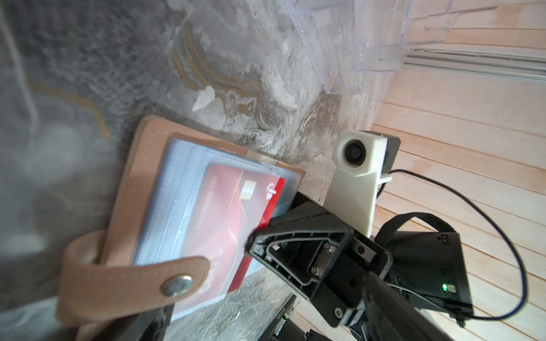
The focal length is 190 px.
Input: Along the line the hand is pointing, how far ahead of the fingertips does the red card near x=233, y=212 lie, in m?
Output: Looks like 0.027 m.
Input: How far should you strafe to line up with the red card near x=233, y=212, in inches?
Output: Maybe 0.7 in left.
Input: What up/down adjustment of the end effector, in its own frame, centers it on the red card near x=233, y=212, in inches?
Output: Go 0.8 in up.
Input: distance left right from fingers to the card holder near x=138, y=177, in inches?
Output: 1.7 in left, roughly.
